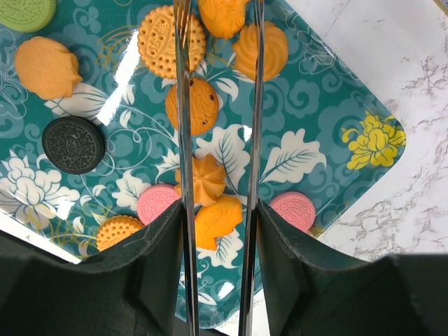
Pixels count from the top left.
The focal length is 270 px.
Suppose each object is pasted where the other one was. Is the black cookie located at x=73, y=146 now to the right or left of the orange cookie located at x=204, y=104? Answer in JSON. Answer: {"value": "right"}
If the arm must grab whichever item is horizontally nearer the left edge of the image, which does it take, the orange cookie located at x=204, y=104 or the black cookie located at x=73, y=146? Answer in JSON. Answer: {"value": "the black cookie"}
